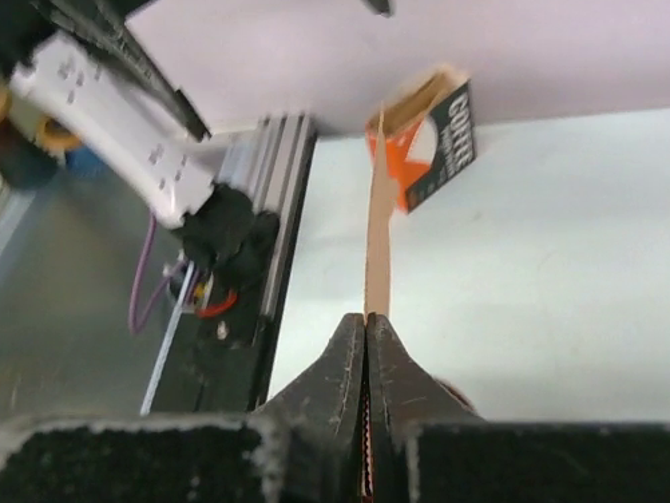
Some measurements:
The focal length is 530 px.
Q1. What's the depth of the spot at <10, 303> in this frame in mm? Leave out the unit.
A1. 767

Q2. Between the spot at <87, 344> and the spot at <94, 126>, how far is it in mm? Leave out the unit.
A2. 321

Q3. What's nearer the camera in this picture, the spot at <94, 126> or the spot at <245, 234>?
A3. spot at <94, 126>

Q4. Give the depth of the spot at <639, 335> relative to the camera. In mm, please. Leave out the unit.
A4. 511

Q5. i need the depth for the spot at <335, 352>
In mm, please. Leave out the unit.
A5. 109

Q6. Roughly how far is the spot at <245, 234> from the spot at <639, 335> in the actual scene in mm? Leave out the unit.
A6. 433

